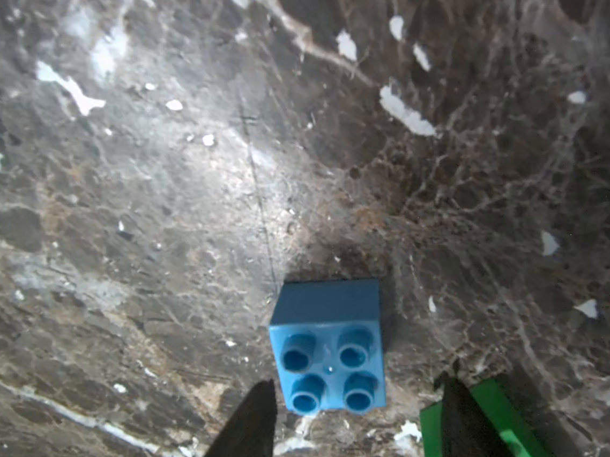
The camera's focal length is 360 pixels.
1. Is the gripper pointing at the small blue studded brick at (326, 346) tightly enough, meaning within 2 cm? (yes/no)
Yes.
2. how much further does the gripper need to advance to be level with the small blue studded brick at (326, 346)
0.5 in.
